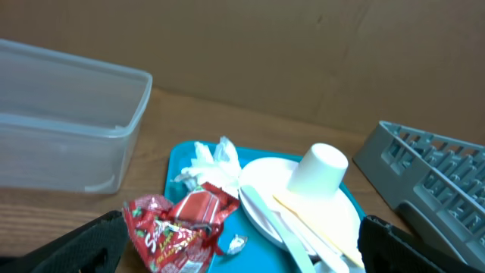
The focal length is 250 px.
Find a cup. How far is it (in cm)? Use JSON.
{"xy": [317, 175], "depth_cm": 34.9}
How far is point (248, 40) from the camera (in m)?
0.552
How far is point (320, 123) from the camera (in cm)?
70.2
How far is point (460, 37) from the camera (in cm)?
61.7
